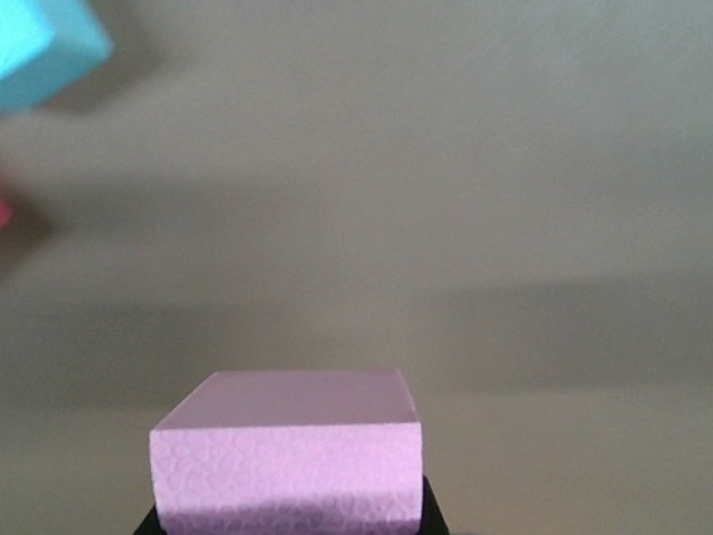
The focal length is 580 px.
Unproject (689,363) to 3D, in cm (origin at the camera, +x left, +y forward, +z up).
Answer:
(-19.3, 33.7, -5.6)

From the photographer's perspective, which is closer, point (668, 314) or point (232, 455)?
point (232, 455)

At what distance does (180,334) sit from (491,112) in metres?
0.211

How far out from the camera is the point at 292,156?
0.308 metres

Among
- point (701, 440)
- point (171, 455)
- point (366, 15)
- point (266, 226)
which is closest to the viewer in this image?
point (171, 455)

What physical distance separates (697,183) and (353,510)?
27.7 cm

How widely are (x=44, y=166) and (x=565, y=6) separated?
282 millimetres

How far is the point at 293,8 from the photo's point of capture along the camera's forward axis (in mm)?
289

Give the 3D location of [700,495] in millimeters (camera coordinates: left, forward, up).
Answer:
(-214, 359, -142)

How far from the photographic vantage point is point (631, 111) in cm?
30.2

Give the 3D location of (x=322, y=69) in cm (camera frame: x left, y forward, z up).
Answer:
(1.8, 29.6, 10.0)

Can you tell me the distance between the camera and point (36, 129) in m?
0.303

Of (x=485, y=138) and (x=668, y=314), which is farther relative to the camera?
(x=668, y=314)

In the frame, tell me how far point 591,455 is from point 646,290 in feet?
0.351

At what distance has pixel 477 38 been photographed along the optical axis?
11.52 inches

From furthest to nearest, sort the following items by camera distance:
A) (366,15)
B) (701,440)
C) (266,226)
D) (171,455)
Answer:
1. (701,440)
2. (266,226)
3. (366,15)
4. (171,455)

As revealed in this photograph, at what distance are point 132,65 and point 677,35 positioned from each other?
274 millimetres

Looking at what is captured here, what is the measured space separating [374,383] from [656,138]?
22.7cm

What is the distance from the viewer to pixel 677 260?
322mm

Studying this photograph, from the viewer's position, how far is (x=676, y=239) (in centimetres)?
31.9

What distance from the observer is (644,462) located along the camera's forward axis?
0.354m

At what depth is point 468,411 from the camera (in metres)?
0.346

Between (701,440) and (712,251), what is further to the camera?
(701,440)
